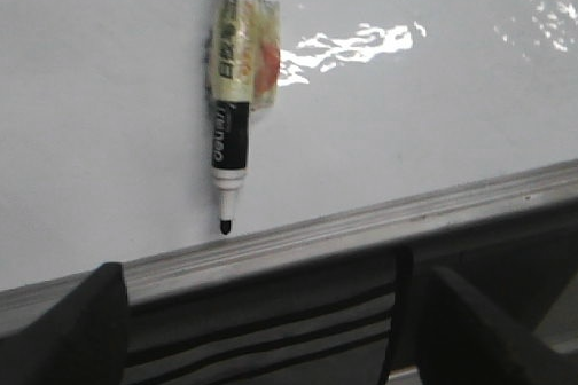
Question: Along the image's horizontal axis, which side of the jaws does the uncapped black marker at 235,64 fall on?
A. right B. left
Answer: B

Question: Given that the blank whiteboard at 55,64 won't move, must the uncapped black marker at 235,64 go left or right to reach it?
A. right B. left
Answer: B

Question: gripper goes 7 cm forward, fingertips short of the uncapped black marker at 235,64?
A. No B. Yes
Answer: B

